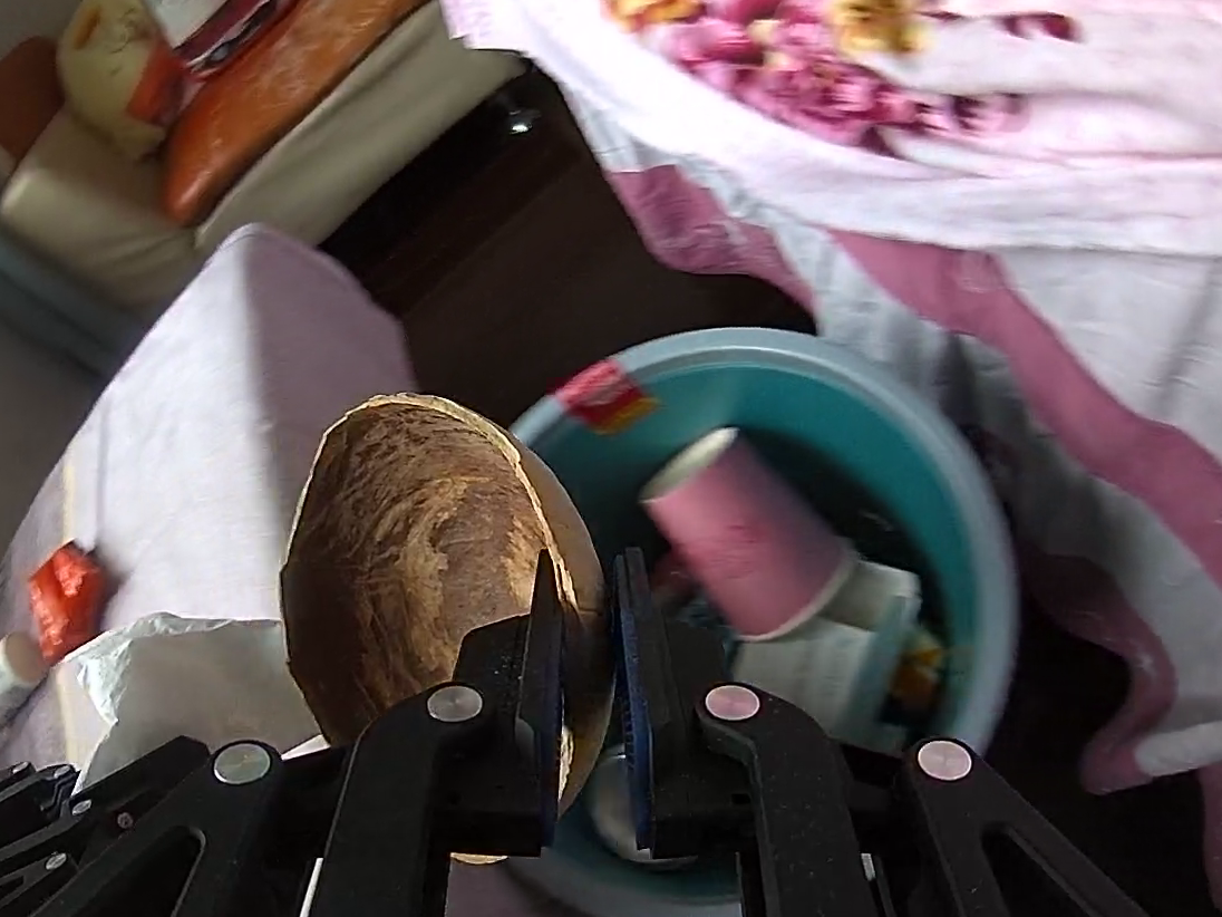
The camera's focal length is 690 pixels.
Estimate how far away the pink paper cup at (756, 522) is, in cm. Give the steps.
Real size ~ 6.0 cm
Edges: (697, 580), (792, 489)
Size in the image = sqrt((792 - 697)**2 + (580 - 489)**2) = 132 px
Depth = focal length * real size / size in the image = 690 * 6.0 / 132 = 31.4 cm
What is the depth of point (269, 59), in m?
1.015
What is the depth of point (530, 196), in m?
1.183
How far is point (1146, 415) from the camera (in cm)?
17.1
